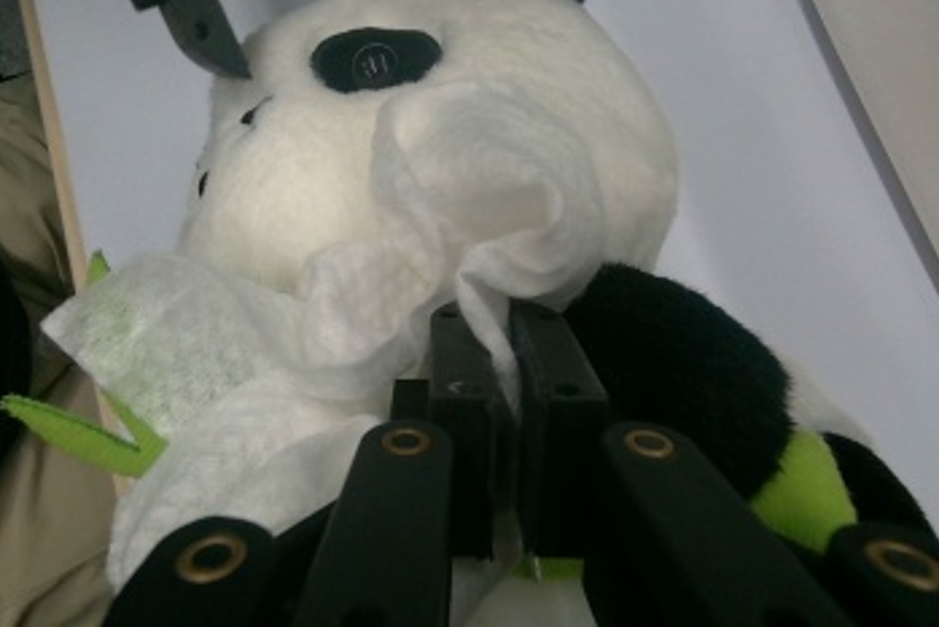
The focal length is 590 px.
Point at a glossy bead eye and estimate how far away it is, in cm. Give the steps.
Location: (367, 57)
Edges: (313, 61), (437, 61)
Size in the image = 437 − 313 = 124 px
Actual size ≈ 3.0 cm
Depth = focal length × actual size ÷ size in the image = 590 × 3.0 ÷ 124 = 14.3 cm
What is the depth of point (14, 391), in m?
0.31
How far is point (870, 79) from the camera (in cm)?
23.4
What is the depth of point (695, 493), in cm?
6.2
